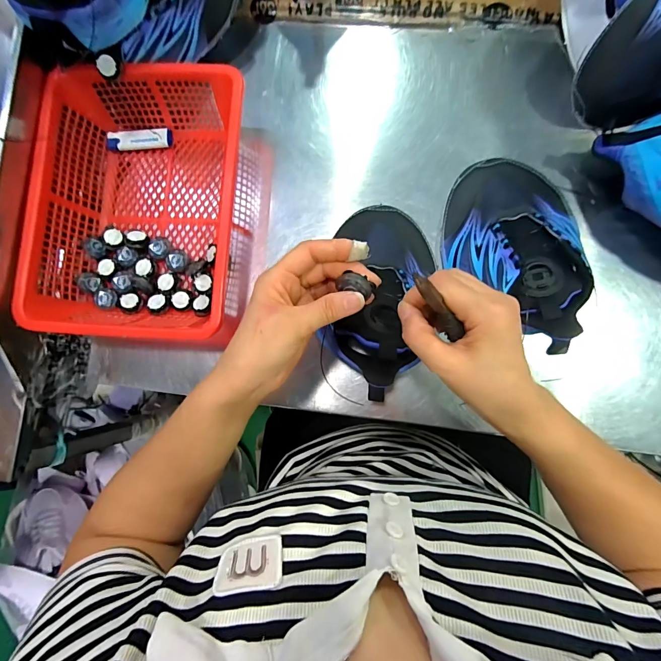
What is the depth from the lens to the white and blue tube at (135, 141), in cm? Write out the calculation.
Edge pixels: (106, 143), (173, 137)
Actual size across the line of sight ≈ 8.4 cm
Size in pixels = √((173 - 106)² + (143 - 137)²) = 67 px
Focal length ≈ 370 px
Distance from the camera = focal length · actual size / size in pixels = 370 · 8.4 / 67 = 46.4 cm
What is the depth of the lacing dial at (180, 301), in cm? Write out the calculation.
Edge pixels: (170, 300), (191, 300)
Actual size across the line of sight ≈ 2.5 cm
Size in pixels = 191 - 170 = 21 px
Distance from the camera = focal length · actual size / size in pixels = 370 · 2.5 / 21 = 44.0 cm
